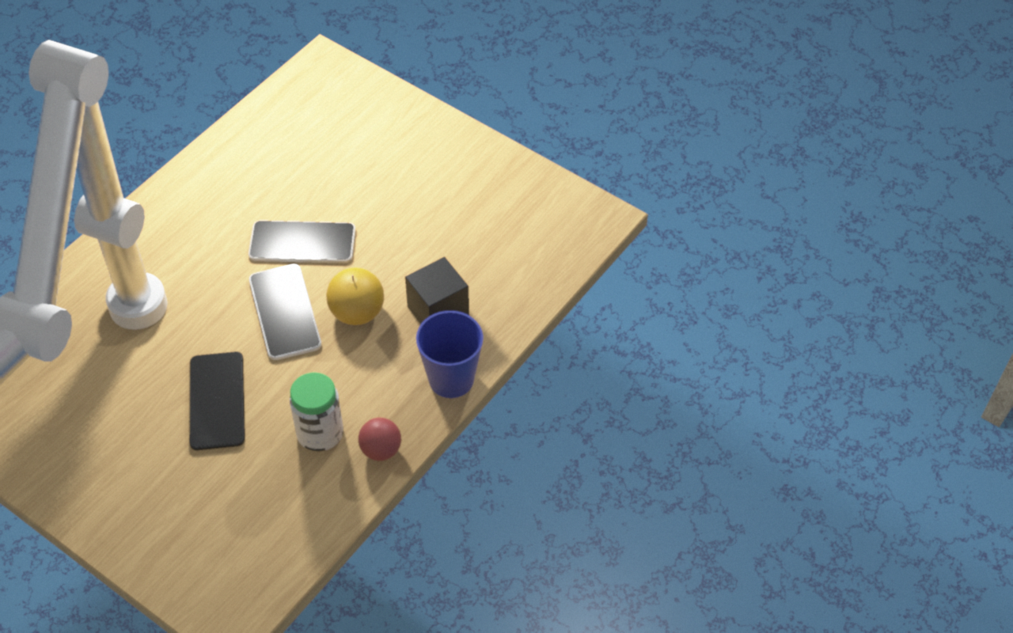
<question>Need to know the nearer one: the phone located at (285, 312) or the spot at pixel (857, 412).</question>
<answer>phone located at (285, 312)</answer>
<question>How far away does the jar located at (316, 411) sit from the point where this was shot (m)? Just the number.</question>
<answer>1.86</answer>
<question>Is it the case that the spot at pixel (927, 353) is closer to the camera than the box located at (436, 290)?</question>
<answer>no</answer>
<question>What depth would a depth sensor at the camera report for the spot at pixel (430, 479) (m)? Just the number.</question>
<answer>2.99</answer>
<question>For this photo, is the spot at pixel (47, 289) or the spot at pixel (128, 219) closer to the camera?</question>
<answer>spot at pixel (47, 289)</answer>
